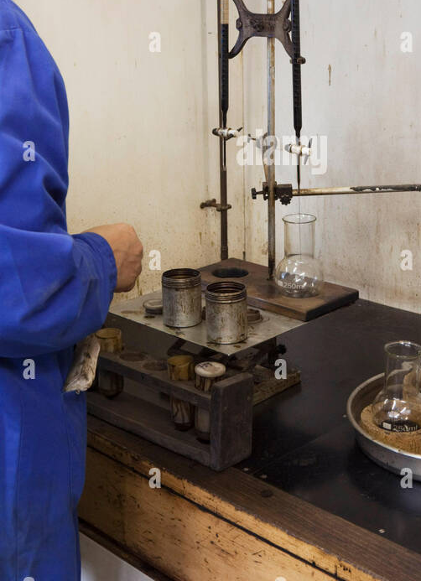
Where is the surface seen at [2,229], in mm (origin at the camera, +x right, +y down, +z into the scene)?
(-203, -61, 870)

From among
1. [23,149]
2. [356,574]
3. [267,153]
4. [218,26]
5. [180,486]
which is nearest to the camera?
[23,149]

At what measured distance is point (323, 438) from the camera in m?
1.36

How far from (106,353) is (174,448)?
0.21m

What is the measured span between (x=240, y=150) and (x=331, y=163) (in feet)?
0.93

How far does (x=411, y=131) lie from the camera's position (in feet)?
6.01

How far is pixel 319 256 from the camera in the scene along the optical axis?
2.10 meters

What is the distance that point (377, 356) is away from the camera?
166 centimetres

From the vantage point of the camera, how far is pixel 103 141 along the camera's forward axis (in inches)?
75.1

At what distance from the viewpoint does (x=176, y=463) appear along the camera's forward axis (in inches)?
51.4

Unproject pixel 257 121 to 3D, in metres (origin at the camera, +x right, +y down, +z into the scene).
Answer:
(0.12, -0.42, 2.15)

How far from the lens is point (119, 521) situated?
141 cm

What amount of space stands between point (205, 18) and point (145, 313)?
35.2 inches

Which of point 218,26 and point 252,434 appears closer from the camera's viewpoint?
point 252,434

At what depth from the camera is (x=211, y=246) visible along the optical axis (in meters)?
2.22

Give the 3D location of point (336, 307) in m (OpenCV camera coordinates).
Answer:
(0.22, 0.03, 1.51)

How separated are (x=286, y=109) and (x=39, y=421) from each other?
1.22 m

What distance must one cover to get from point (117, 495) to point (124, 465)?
2.3 inches

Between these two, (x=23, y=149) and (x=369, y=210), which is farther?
(x=369, y=210)

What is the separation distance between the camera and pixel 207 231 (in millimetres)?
2195

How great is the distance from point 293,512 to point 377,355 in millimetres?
573

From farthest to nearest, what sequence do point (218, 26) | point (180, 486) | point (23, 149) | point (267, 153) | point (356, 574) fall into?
point (218, 26)
point (267, 153)
point (180, 486)
point (356, 574)
point (23, 149)

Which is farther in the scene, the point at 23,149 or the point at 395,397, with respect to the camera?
the point at 395,397
